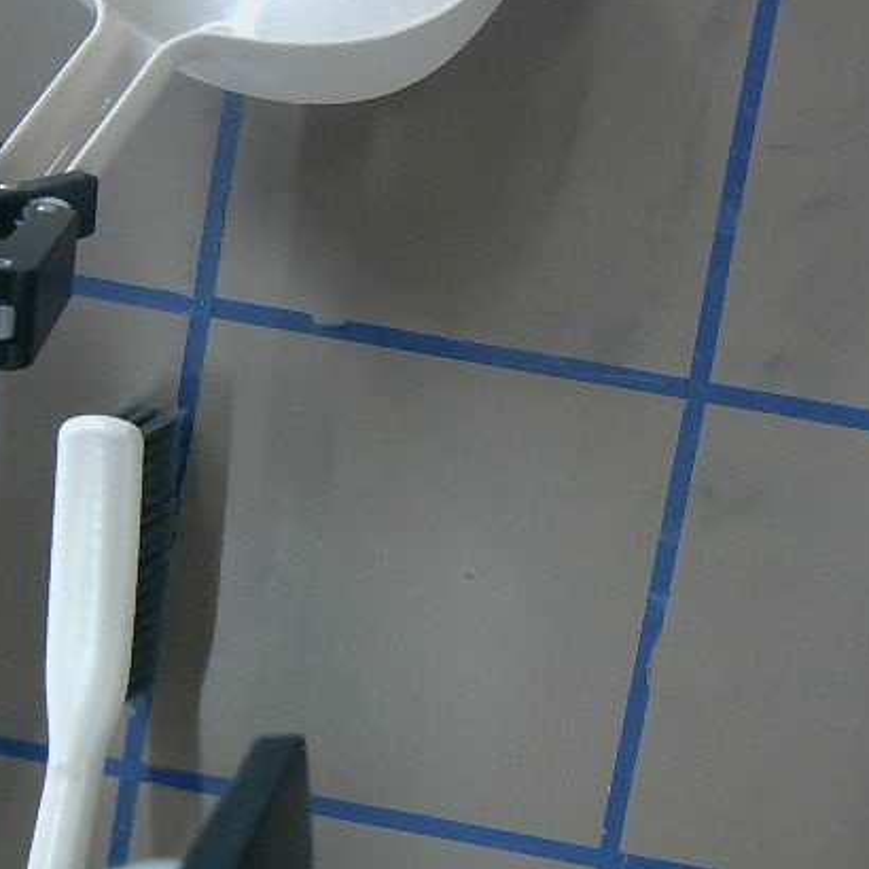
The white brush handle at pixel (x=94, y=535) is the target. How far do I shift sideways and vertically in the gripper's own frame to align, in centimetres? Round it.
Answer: left: 20, then down: 3
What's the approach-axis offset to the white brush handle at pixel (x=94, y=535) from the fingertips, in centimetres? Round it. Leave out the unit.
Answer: 27
